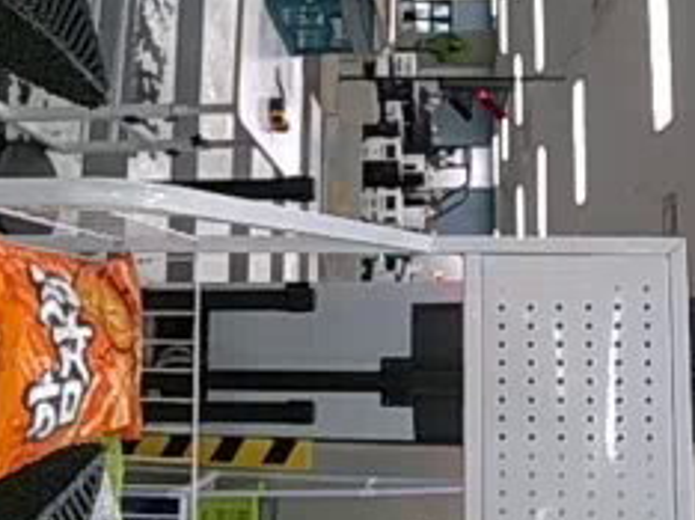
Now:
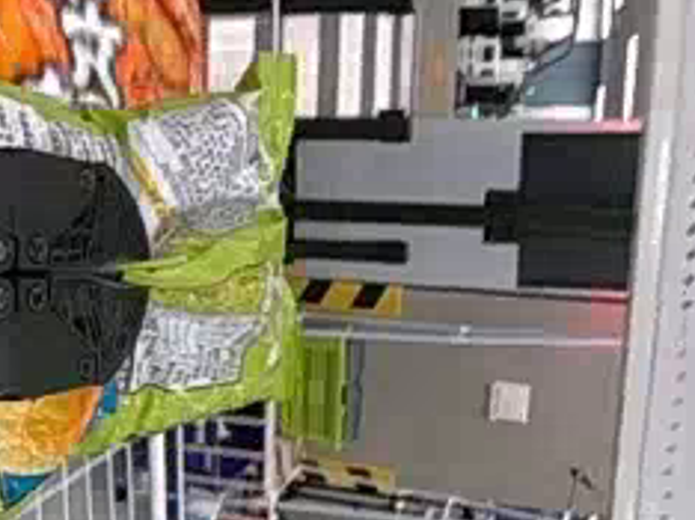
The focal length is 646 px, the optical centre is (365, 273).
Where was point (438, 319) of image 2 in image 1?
[346, 471]
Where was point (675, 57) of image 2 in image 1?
[478, 333]
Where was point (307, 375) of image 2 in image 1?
out of view
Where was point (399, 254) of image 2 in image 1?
[307, 413]
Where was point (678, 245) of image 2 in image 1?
[492, 467]
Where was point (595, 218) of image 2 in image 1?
hidden
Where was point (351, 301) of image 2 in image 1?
[263, 457]
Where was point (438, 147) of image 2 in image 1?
[340, 315]
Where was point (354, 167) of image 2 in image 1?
[265, 327]
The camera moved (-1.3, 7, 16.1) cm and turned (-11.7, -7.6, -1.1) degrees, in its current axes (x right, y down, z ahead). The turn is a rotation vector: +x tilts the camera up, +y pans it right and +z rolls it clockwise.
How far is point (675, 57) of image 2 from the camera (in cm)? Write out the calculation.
Same point in image 1: (478, 333)
Lens distortion: small
Corrected for the turn = (478, 333) rotated by (11.7, 7.6, 1.1) degrees = (570, 203)
Parallax in y = 203 - 57 = 146 px
Pixels from centre = 203 - 273 = -70 px
Depth = (focal length * move down - pixels from centre * move ahead) / parallax = (646 * 7 - (-70) * 16.1) / 146 = (4522 - (-1127)) / 146 = 5649 / 146 = 38.7 cm
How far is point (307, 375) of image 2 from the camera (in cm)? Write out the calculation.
Same point in image 1: out of view, so can't triangulate
Depth ≈ 196.0 cm
